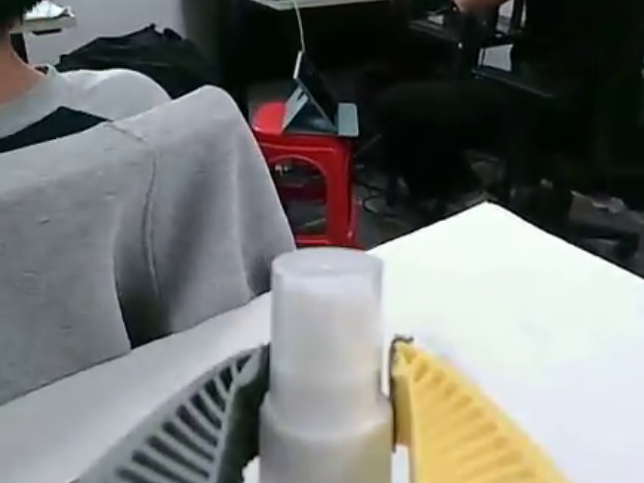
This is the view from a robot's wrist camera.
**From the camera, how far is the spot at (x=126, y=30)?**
roughly 263.3 centimeters

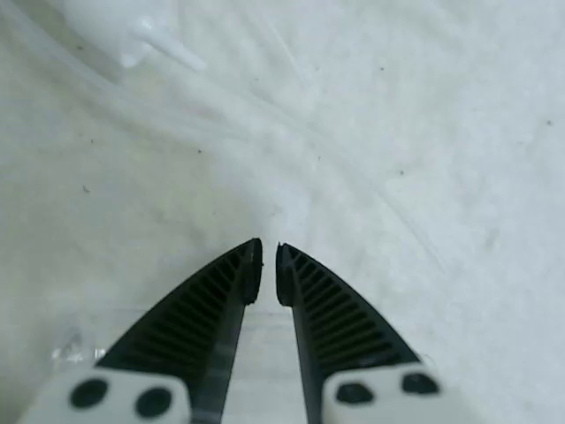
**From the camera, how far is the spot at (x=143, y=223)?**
roughly 14.5 centimeters

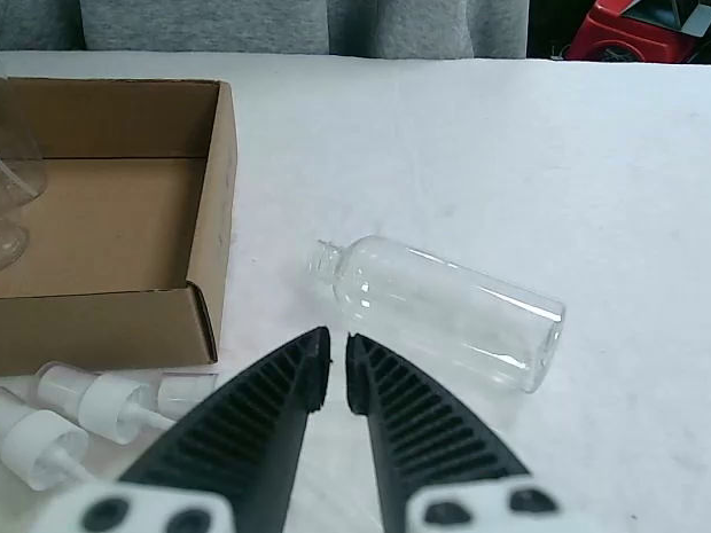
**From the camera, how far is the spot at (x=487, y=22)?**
roughly 54.6 centimeters

